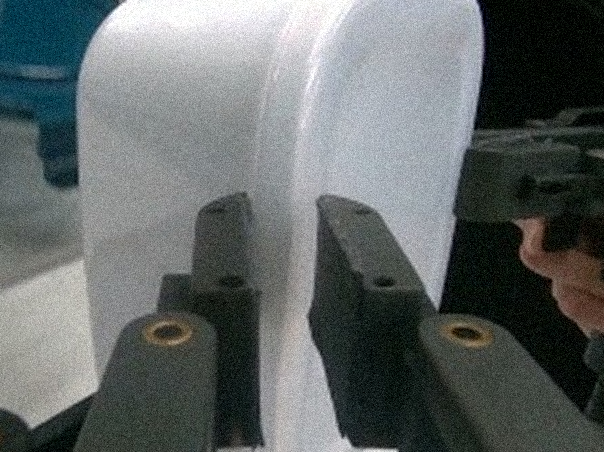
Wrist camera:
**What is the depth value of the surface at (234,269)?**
It's roughly 8.6 centimetres from the lens.

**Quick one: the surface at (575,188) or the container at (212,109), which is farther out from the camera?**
The surface at (575,188) is farther.

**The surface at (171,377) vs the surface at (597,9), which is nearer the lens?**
I'd say the surface at (171,377).

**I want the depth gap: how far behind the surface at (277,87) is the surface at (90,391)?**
Estimated 28.1 centimetres.

